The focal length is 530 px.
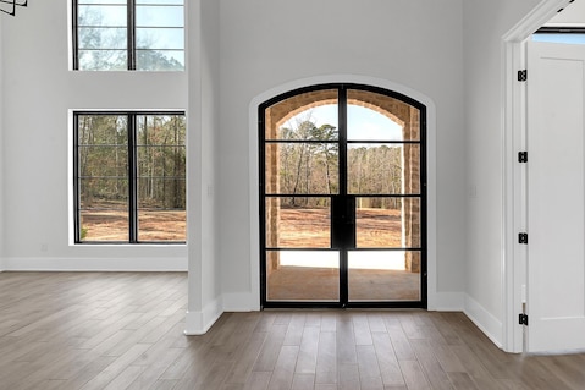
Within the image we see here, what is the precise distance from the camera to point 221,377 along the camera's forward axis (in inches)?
140

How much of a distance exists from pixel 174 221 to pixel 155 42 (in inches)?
105

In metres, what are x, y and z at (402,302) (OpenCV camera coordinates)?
(1.15, 1.12, 5.52)

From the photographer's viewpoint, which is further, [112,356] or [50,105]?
[50,105]

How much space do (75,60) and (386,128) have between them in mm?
4957

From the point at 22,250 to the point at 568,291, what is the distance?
7.14m

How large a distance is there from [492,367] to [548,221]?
1.19 meters

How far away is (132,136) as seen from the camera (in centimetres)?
792

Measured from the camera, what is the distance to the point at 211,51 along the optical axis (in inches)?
204

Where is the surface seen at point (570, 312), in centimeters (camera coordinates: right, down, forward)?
(215, 91, 403)

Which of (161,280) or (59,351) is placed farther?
(161,280)

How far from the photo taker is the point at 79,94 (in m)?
7.78

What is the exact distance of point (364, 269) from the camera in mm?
5537

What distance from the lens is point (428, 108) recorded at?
5.45 meters

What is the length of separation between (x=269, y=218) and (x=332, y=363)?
2.08m

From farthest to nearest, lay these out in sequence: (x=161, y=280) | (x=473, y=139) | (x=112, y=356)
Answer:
(x=161, y=280) → (x=473, y=139) → (x=112, y=356)

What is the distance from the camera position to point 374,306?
5516mm

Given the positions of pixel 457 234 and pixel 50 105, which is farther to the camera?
pixel 50 105

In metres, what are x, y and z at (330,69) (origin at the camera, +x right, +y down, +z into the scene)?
(0.40, -1.31, 5.50)

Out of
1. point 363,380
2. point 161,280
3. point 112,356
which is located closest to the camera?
point 363,380

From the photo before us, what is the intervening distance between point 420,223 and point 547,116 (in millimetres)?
1867

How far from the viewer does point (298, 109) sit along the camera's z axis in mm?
5552

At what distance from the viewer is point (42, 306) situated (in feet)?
18.7
